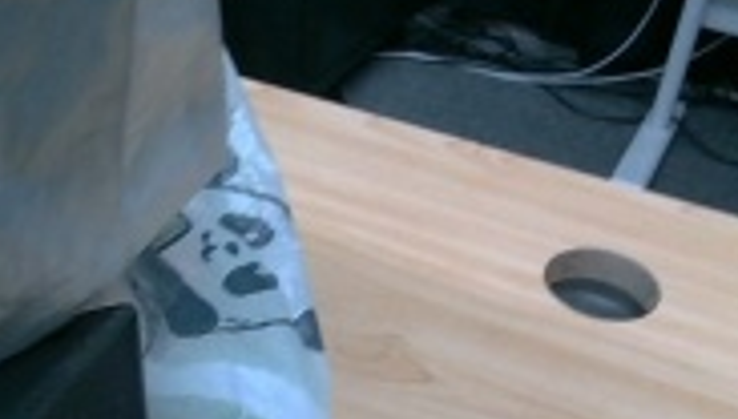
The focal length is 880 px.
How far is the point at column 510, row 267 from me, looking through this camera (inches)? No need to be exact. Leave out the unit.
15
In terms of distance from the camera, does the point at column 235, row 284 exceed the point at column 703, row 235?
no
Is the point at column 550, row 320 more distant from the camera than 20 inches?
no
Let me know the depth of the point at column 574, row 300. [inches] No need to be exact. Leave out the unit.
14
What's the distance to the point at column 683, row 316 from the camera position (inches)? No need to be exact. Leave out the unit.
14
